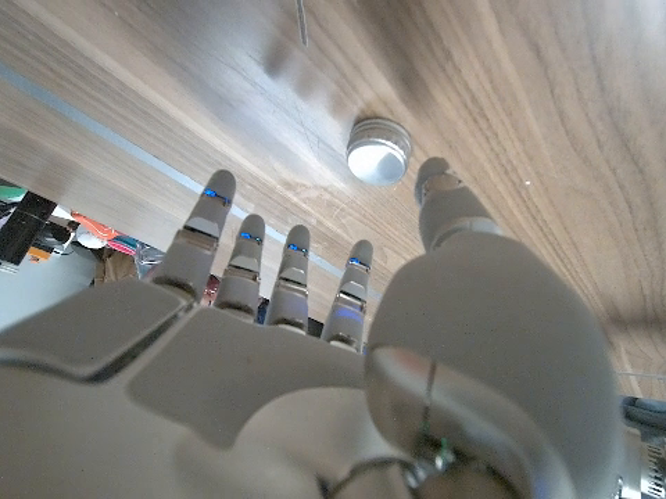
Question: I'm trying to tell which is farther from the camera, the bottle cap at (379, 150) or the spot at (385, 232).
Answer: spot at (385, 232)

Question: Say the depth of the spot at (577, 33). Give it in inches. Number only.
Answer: 4.3

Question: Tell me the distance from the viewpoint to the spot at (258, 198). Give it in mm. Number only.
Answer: 275

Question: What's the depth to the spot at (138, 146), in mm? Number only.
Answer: 250

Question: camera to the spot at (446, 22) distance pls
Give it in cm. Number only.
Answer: 11.9

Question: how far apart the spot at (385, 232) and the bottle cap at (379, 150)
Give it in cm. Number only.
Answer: 11.1

